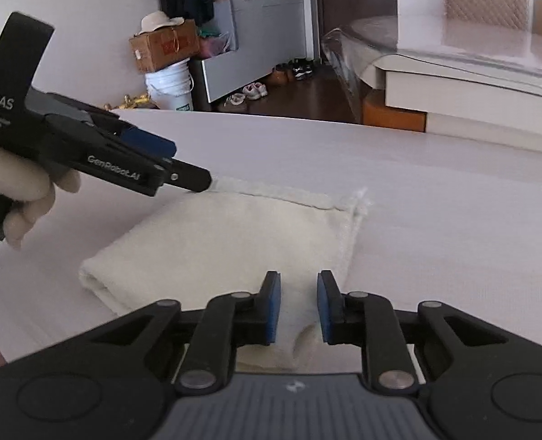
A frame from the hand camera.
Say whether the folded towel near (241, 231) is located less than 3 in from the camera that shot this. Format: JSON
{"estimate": false}

